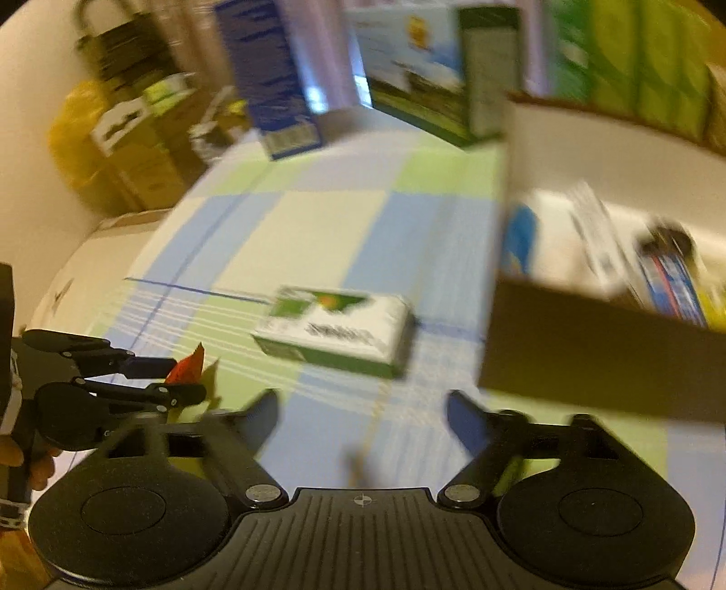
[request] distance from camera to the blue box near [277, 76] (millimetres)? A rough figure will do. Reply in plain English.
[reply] Looking through the camera, the blue box near [277, 76] is about 371 mm away.
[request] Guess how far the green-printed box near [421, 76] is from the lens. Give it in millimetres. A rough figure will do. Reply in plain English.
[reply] The green-printed box near [421, 76] sits 370 mm from the camera.
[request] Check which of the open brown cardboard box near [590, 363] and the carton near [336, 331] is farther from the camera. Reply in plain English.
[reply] Depth comparison of the open brown cardboard box near [590, 363] and the carton near [336, 331]: the farther is the carton.
